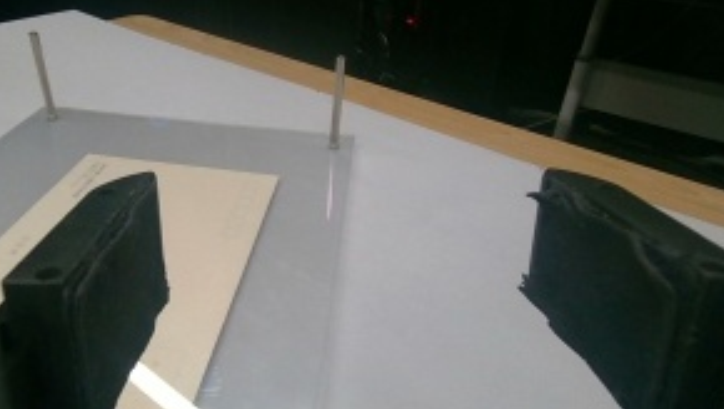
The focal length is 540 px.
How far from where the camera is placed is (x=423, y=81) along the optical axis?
83.09 inches

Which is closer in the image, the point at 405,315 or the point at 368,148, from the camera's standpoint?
the point at 405,315

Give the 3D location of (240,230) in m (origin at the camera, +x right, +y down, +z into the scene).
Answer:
(-0.069, 0.015, 0.302)

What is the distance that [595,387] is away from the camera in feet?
0.797

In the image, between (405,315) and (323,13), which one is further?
(323,13)

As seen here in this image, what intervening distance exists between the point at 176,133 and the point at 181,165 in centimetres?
5.0

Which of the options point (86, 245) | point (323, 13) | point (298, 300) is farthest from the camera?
point (323, 13)

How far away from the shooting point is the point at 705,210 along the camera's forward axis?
39.8 cm

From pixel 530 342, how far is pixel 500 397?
3.7cm

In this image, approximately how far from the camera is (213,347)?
0.761 ft

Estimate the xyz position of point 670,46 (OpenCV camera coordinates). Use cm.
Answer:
(95.6, -49.9, 178.2)

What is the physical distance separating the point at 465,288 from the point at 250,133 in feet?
0.665

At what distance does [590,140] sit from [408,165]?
1.821 metres

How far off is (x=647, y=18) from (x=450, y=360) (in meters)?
1.867

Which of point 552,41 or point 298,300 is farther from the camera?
point 552,41

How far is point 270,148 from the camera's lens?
15.19 inches

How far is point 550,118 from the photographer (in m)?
2.102

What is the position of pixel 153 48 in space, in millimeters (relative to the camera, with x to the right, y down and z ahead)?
(-220, -165, 543)

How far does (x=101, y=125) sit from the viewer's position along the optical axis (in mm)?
387

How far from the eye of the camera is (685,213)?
1.285ft

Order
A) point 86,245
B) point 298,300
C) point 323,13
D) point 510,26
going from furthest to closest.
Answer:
point 510,26
point 323,13
point 298,300
point 86,245

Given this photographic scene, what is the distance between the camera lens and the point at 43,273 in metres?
0.063

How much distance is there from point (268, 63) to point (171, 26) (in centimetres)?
19.0
